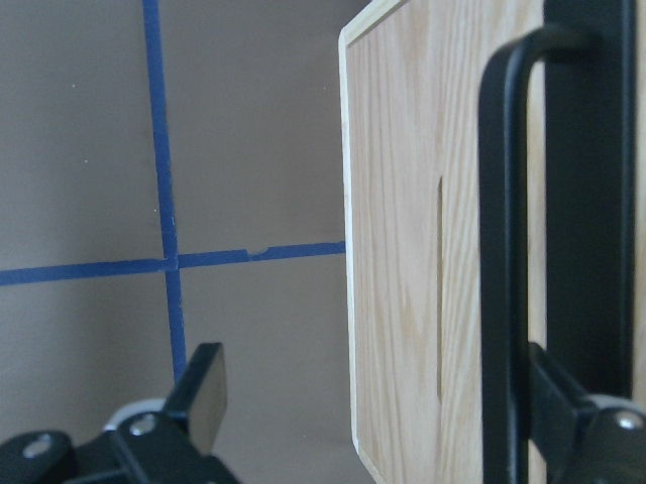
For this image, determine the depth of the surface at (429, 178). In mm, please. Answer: Estimated at 238 millimeters.
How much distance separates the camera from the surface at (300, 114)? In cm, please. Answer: 34.0 centimeters.
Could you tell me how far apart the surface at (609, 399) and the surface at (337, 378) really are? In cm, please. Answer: They're about 28.4 centimeters apart.
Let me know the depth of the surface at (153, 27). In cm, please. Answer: That's 30.5 centimeters.
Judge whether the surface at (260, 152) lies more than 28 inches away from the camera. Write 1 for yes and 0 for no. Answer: 0
